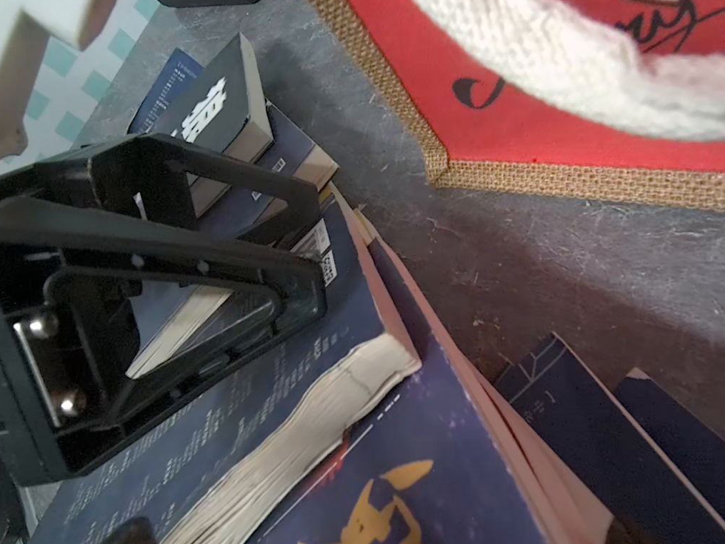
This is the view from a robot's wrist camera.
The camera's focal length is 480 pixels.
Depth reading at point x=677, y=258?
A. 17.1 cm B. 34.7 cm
A. 17.1 cm
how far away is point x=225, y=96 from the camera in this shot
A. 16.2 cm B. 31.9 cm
B. 31.9 cm
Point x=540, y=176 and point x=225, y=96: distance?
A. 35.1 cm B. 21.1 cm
B. 21.1 cm
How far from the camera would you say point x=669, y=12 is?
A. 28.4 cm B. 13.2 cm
B. 13.2 cm
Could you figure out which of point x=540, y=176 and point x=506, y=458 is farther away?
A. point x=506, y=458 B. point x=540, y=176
B. point x=540, y=176
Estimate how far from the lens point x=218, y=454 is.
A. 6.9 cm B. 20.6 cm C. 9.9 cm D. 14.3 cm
D. 14.3 cm
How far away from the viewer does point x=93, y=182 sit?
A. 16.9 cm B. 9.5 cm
A. 16.9 cm
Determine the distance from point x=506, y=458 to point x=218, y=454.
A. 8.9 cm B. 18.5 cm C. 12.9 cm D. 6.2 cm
A. 8.9 cm
